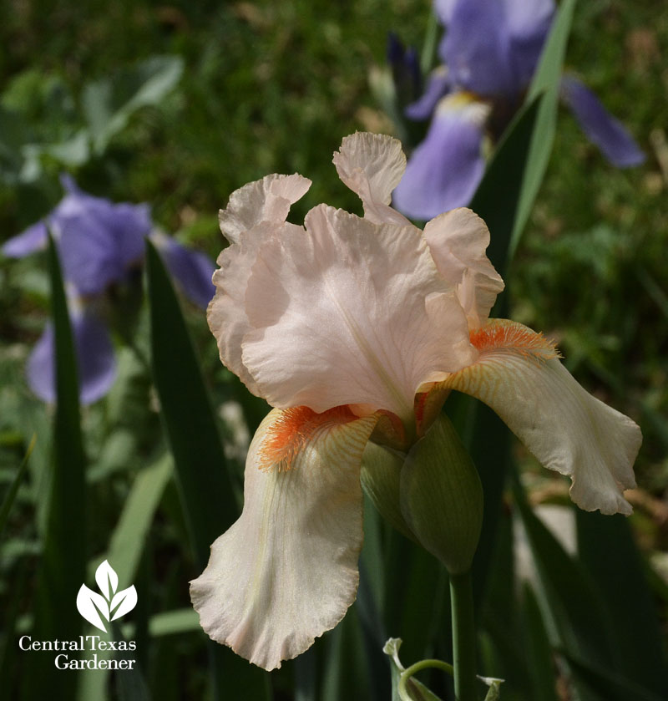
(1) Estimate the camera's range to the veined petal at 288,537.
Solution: About 32.7 cm from the camera.
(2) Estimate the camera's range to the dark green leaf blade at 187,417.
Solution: About 45.3 cm from the camera.
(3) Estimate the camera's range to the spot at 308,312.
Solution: About 34.1 cm from the camera.
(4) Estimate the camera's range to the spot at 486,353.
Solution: About 35.4 cm from the camera.
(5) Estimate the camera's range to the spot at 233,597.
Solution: About 33.0 cm from the camera.
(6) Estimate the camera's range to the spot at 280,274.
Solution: About 34.3 cm from the camera.
